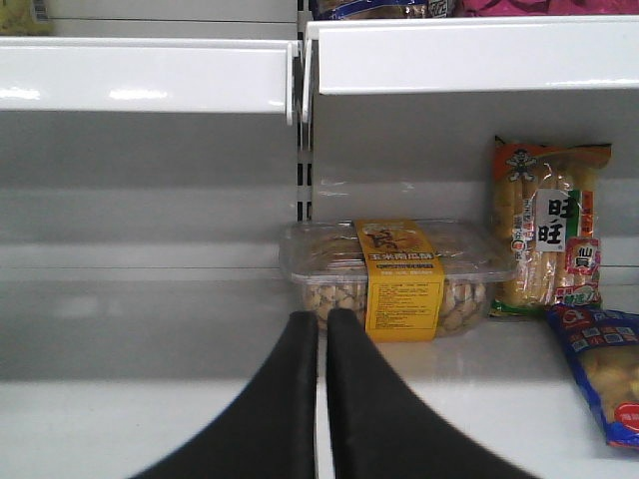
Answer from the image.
Is it the case that the point at x=578, y=398 lies farther from the camera than the point at x=48, y=167?

No.

How far away from the viewer does the point at x=318, y=453 sit? Answer in a sentence.

That's 36.4 centimeters.

Camera-to-point at x=107, y=69 range? Answer in a sentence.

It's 21.7 centimeters away.

Guess how far the point at x=79, y=451 is from the lens. Answer in a sentence.

It's 37.7 centimeters away.

The point at x=10, y=69 closer than 50 centimeters to the lens?

Yes.

i need the depth for the point at x=360, y=290
Tell me briefly.

Roughly 47.2 centimeters from the viewpoint.

Estimate, in the real 3D scene, the distance from the point at x=48, y=167 to the point at x=107, y=69. Tell me briefly.

Looks like 43.1 centimeters.

Roughly how far is the point at x=79, y=451 from the point at x=318, y=453 in the actual scene? Answer in a sentence.

That's roughly 18.2 centimeters.

